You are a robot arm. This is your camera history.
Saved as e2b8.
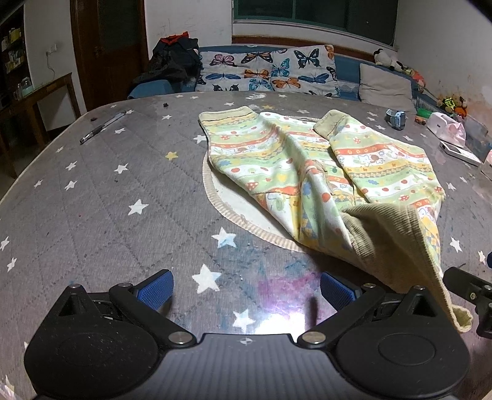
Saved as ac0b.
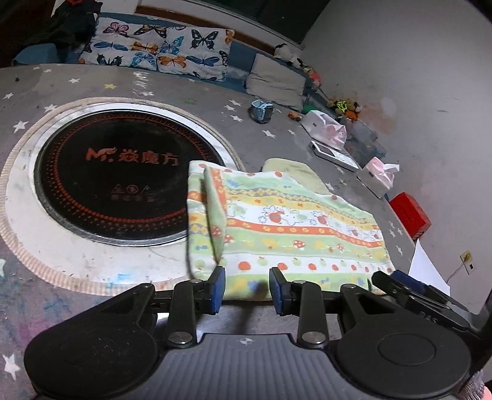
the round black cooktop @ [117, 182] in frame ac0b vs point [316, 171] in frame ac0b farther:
point [316, 171] in frame ac0b
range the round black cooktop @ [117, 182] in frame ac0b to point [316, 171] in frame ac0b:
0.352 meters
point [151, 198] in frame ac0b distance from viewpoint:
0.212 meters
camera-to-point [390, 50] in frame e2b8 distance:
1.880 meters
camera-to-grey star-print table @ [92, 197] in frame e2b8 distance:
0.243 meters
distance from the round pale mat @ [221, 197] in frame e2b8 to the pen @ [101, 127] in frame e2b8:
0.365 meters
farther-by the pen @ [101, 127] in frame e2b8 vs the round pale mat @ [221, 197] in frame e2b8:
0.147 meters
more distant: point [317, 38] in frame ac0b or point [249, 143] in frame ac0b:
point [317, 38] in frame ac0b
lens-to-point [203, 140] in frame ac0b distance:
0.320 meters
